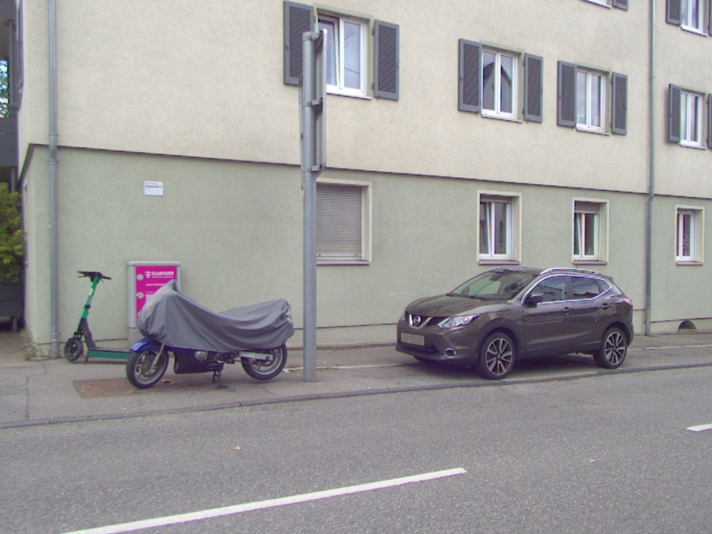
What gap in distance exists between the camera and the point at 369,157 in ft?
38.4

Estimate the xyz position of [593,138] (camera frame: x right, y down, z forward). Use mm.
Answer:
(5608, -2914, 14875)

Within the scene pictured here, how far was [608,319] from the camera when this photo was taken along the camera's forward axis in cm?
1085

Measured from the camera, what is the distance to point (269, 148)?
10.6 metres

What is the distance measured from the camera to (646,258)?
15950 mm

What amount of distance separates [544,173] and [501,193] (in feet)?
3.90

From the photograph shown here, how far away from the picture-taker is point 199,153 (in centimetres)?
1003

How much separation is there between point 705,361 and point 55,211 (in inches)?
445

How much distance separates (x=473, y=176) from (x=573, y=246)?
12.1 ft

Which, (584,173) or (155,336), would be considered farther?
(584,173)

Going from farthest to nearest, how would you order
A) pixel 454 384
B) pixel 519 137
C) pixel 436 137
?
1. pixel 519 137
2. pixel 436 137
3. pixel 454 384

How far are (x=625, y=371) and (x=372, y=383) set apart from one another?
15.0 feet

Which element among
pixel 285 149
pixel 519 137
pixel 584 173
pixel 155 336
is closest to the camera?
pixel 155 336

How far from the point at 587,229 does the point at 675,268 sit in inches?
124

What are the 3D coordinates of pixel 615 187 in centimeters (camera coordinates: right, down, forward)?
(631, -185, 1537)

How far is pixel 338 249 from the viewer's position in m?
11.7

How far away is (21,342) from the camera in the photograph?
1029 centimetres

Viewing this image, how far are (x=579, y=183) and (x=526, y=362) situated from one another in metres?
5.94

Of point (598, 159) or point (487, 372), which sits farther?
point (598, 159)

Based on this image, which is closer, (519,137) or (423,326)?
(423,326)

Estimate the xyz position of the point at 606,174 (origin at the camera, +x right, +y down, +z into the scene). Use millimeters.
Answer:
(6012, -2125, 15117)

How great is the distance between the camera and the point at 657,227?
16.3 metres

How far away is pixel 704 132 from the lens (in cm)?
1712
